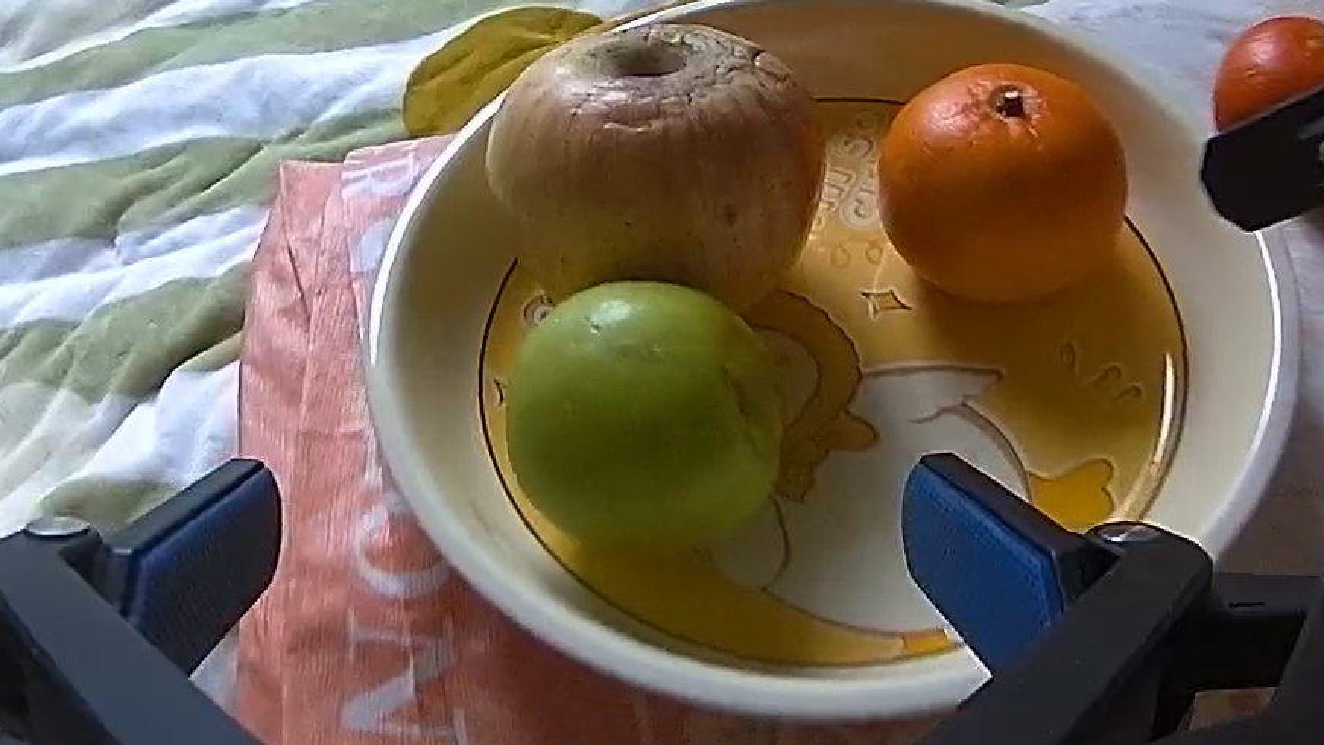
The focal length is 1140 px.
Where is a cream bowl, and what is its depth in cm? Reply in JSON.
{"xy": [1247, 374], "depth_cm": 20.0}
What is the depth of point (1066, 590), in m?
0.100
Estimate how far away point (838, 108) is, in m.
0.303
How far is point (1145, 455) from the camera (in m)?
0.213
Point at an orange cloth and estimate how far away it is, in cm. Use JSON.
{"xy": [327, 622], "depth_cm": 21.3}
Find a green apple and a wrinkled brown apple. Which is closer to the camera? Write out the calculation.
Green apple: pixel (642, 418), depth ≈ 19.5 cm
Wrinkled brown apple: pixel (654, 158), depth ≈ 21.9 cm
Compare the depths: 19.5 < 21.9
Closer: green apple
